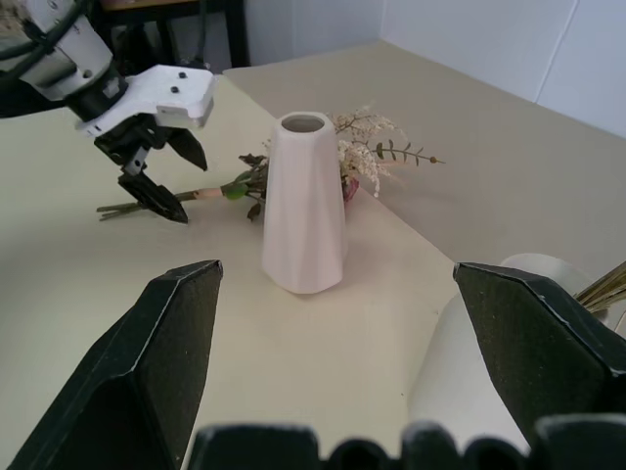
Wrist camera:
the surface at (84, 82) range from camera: 28.3 centimeters
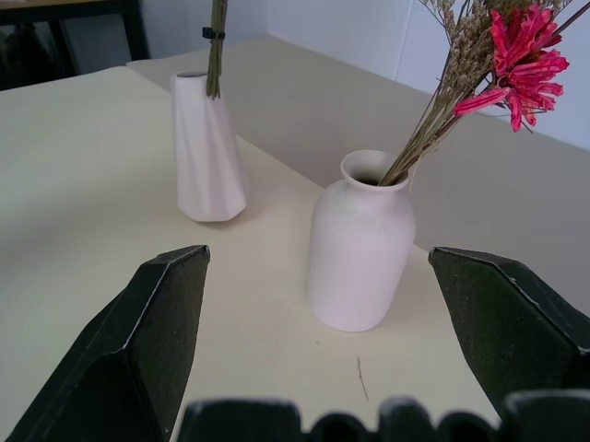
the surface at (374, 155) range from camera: 25.8 centimeters
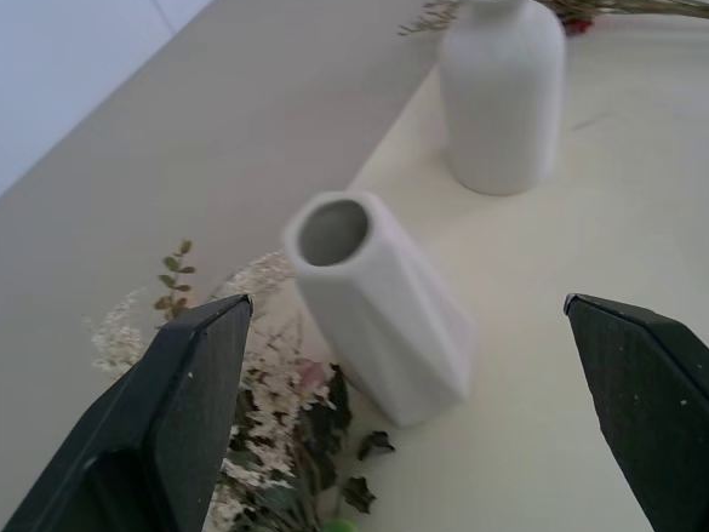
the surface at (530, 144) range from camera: 32.5 centimeters
